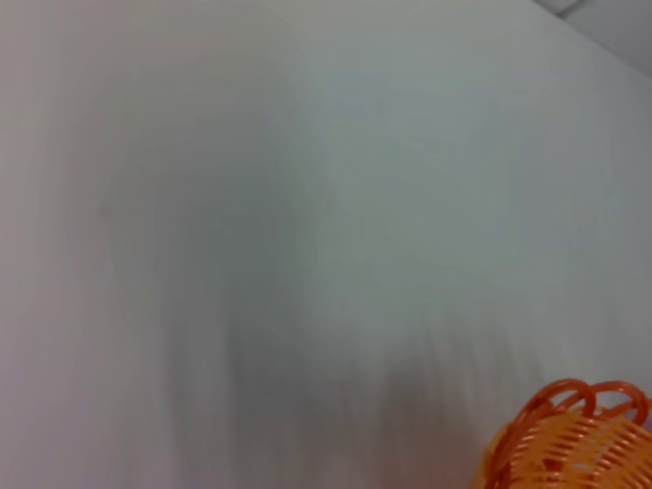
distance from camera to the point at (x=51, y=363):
162 mm
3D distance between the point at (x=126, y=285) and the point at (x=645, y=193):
460 mm
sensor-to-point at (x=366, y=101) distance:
293 mm
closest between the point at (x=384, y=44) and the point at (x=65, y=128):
the point at (x=65, y=128)
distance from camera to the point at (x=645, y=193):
508 mm
